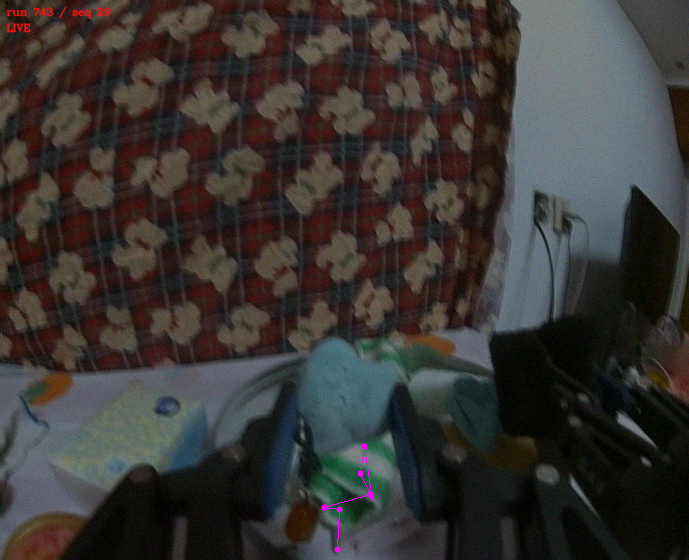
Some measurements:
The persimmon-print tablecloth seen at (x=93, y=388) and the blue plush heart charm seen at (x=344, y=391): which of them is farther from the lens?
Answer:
persimmon-print tablecloth
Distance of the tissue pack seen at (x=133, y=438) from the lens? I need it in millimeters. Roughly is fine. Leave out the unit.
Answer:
174
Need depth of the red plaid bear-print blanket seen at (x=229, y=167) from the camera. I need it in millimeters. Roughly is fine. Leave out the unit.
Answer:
348
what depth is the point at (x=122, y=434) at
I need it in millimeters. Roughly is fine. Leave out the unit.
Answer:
175
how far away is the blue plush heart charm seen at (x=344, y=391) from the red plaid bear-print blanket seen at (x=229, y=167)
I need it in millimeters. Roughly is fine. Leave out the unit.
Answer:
330
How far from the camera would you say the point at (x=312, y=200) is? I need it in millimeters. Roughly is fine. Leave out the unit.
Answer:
411
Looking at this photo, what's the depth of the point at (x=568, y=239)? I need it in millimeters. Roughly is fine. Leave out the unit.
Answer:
652
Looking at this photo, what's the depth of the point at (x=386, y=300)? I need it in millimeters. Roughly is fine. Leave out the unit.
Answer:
513
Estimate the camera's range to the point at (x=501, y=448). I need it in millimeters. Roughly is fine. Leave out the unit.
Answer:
191
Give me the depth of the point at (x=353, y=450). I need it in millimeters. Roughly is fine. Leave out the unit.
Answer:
183
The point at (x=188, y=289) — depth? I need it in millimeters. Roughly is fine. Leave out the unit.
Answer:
381
